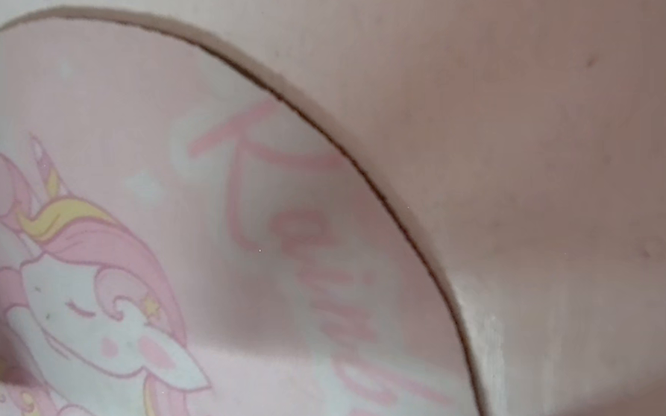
Give a pixel on a coaster, and its distance along the optical axis in centimetres. (Use "null" if it's out of view.)

(271, 302), 10.7 centimetres

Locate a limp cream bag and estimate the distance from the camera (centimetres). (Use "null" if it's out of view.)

null

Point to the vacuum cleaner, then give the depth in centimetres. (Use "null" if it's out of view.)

null

